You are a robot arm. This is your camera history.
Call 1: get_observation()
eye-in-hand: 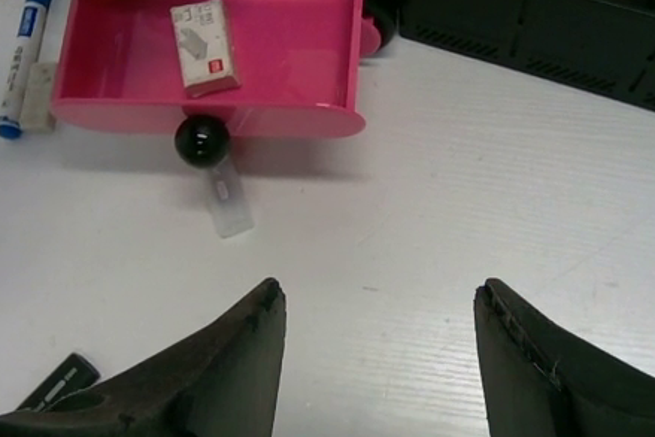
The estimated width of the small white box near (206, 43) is 30 mm.
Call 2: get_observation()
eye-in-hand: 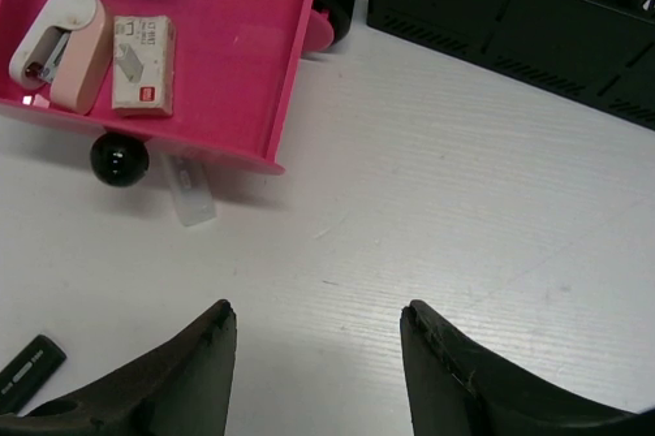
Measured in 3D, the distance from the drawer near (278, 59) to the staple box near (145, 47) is 73 mm.
